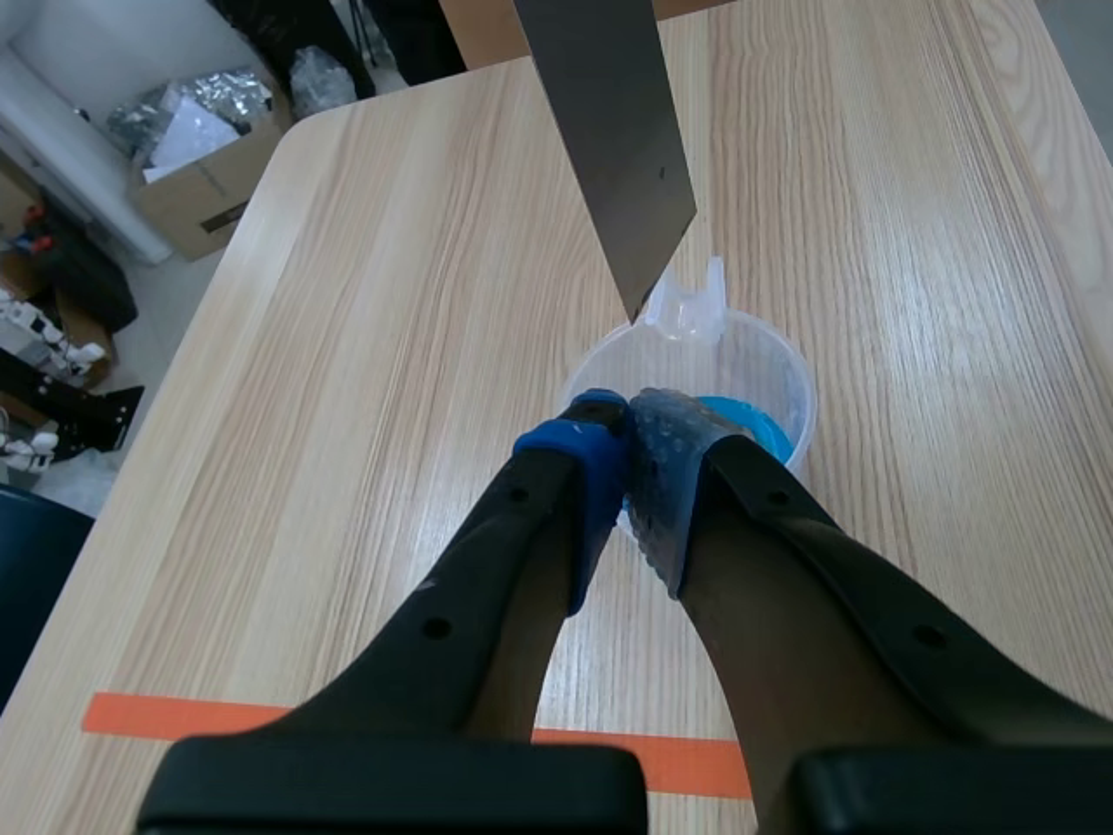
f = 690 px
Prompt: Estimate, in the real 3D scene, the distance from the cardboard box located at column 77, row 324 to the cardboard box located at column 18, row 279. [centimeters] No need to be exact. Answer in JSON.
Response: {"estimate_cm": 19}

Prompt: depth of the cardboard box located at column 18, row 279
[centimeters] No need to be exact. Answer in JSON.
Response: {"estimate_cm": 180}

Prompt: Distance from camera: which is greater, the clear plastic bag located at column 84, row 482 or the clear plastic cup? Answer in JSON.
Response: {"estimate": "clear plastic bag"}

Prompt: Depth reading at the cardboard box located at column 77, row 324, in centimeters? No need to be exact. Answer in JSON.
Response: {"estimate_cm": 181}

